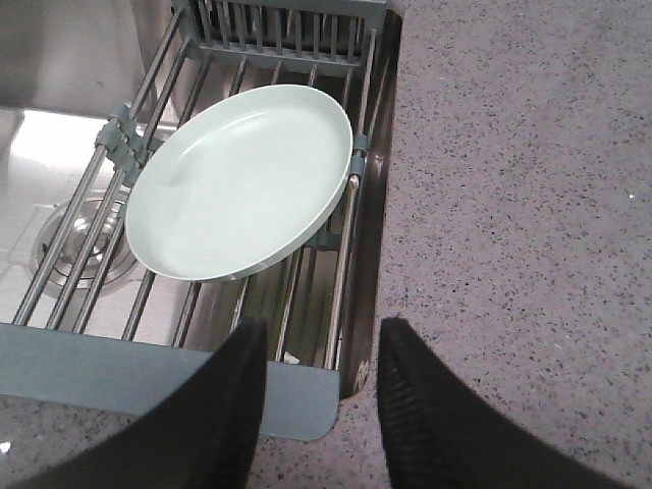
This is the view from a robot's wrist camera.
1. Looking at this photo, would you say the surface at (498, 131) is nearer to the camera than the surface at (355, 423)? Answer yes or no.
No
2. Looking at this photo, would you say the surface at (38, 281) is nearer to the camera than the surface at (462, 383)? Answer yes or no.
No
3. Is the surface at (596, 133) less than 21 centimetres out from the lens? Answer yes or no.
No
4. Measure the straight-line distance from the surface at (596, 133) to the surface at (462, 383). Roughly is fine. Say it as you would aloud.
Thirty-three centimetres
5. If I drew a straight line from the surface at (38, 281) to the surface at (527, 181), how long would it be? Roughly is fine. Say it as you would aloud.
Thirty-two centimetres
